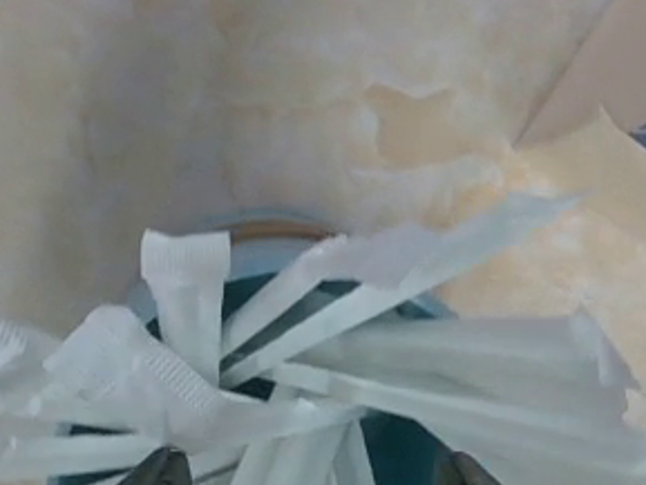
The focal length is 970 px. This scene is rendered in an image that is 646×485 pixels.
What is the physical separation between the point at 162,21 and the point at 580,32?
0.147 metres

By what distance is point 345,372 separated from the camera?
19.0cm

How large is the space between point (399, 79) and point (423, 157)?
1.13 inches

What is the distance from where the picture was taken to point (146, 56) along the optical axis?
13.35 inches

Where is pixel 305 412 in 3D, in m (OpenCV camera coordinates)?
(-0.004, 0.035, 0.193)

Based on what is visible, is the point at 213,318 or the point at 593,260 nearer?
the point at 213,318

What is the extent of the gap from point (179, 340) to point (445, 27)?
21.0cm

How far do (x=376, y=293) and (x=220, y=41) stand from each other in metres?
0.196

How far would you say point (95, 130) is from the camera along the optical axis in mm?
339

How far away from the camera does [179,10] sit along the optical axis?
0.339 meters

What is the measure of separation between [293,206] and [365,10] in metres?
0.072

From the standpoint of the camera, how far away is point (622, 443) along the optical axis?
0.150 m

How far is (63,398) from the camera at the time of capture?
0.149 metres

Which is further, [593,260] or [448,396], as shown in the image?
[593,260]

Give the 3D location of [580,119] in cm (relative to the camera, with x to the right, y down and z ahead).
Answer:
(7.9, -3.7, 30.4)

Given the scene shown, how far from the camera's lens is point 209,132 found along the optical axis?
1.128 ft

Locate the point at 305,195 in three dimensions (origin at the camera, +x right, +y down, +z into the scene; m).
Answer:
(-0.007, -0.016, 0.350)

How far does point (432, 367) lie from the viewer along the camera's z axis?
0.181 m

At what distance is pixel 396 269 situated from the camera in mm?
158

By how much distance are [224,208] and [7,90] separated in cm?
8.4
